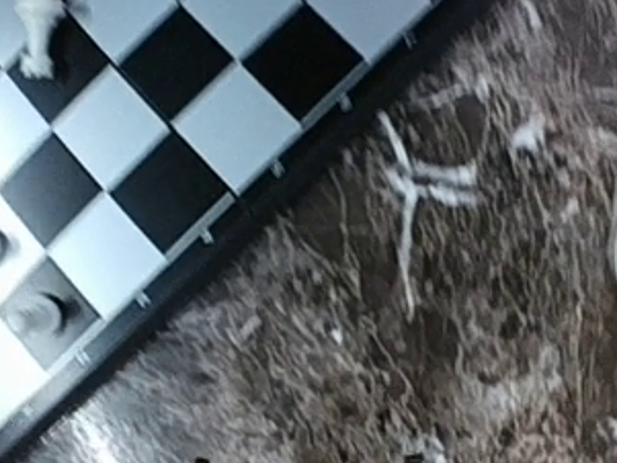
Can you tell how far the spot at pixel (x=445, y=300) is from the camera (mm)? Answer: 248 mm
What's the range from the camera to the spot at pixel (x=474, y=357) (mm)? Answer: 247 mm
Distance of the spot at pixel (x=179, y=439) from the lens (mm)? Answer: 254 mm
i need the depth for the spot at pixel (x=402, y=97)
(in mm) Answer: 249 mm
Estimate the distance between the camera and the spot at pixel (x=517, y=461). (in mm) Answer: 246 mm
